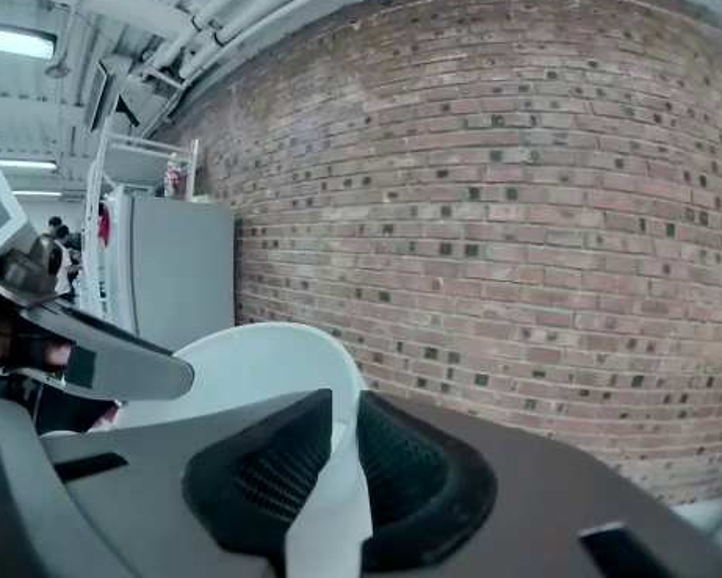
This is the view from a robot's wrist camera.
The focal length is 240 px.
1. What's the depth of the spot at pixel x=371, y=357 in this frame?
89.4 centimeters
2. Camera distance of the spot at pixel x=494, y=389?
70.5 centimeters
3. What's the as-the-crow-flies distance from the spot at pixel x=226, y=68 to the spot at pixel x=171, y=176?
121.0 centimeters
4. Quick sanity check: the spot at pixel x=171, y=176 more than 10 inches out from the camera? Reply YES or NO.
YES
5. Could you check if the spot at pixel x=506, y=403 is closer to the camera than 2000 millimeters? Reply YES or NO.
YES
